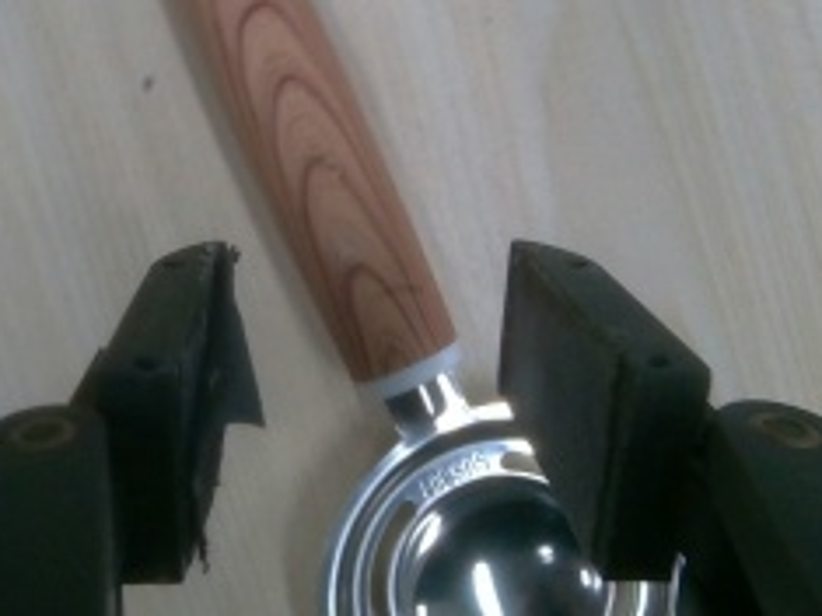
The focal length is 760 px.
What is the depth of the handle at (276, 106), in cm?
14.7
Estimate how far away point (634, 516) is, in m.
0.071
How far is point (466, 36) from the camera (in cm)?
15.5
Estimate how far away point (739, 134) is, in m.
0.160
